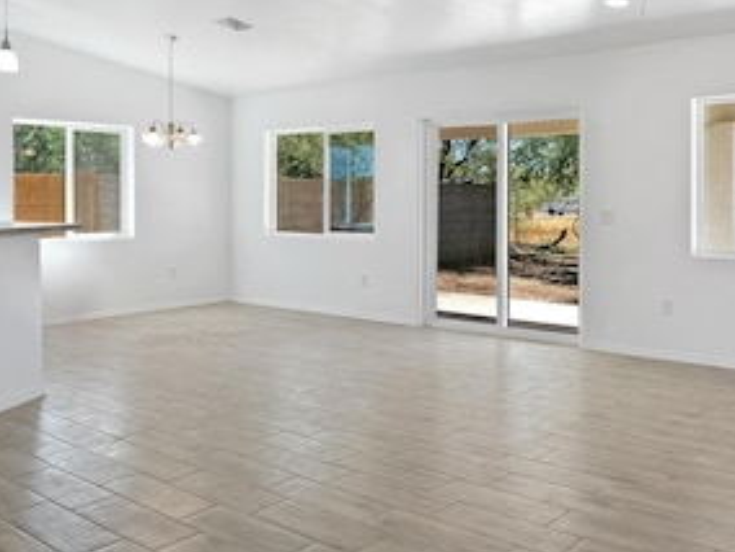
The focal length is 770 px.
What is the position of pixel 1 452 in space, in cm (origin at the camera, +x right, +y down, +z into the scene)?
(-181, 86, 436)

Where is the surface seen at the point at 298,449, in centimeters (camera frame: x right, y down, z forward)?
(-32, 88, 420)

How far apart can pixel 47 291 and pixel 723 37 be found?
698 cm

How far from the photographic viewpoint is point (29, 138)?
8385mm

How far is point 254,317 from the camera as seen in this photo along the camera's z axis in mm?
8740

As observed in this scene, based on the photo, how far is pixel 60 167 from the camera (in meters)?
8.62

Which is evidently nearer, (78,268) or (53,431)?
(53,431)

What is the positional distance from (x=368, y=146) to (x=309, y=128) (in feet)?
2.95

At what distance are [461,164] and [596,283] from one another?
1.93 metres

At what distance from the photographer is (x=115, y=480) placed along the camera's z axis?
12.7ft

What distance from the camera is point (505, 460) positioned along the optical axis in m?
3.90

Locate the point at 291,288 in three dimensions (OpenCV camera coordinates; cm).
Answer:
(-83, 11, 932)

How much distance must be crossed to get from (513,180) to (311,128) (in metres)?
2.80

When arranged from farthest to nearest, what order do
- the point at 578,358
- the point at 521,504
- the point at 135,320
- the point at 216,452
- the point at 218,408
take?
the point at 135,320 → the point at 578,358 → the point at 218,408 → the point at 216,452 → the point at 521,504

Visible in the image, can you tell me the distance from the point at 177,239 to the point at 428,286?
10.7 feet

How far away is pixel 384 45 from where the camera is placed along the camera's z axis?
22.5 feet

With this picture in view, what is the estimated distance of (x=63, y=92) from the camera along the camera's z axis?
8428 millimetres

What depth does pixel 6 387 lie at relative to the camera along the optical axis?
5193 millimetres

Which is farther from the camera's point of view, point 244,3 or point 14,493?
point 244,3

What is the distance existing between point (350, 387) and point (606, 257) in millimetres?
2491

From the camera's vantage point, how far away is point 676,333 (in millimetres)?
5966

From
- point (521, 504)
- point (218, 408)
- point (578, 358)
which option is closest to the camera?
point (521, 504)

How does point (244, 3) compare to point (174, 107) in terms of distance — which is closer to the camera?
point (244, 3)
